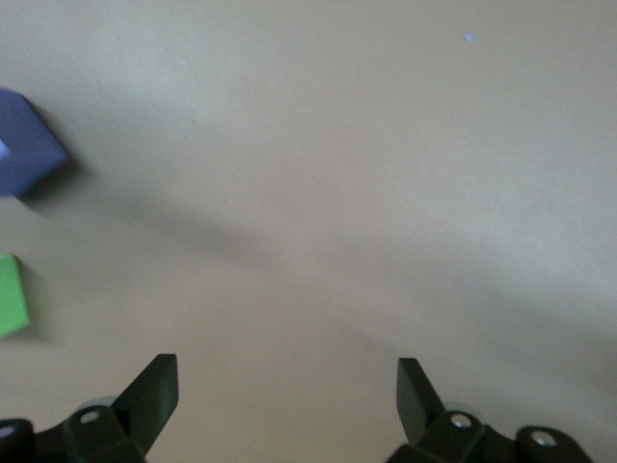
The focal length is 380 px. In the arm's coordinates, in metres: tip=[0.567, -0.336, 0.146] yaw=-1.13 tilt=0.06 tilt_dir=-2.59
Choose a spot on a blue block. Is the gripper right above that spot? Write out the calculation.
Blue block: at (31, 153)
Where the gripper would land: (298, 283)
Gap right in the picture ≈ -0.182 m
Gap up in the picture ≈ 0.108 m
Picture right, in the arm's axes = (cos(yaw), sin(yaw)) = (cos(-1.13), sin(-1.13)) = (0.427, -0.904)
Picture up, in the arm's axes = (-sin(yaw), cos(yaw)) = (0.904, 0.427)
Move = gap right · picture right + gap up · picture up = -0.182 · (0.427, -0.904) + 0.108 · (0.904, 0.427) = (0.020, 0.211) m
Goal = tip + move = (0.567, -0.336) + (0.020, 0.211) = (0.587, -0.125) m
Distance to move = √(0.020² + 0.211²) = 0.212 m
Lined up (within 0.02 m)? 0.212 ≥ 0.02, so no
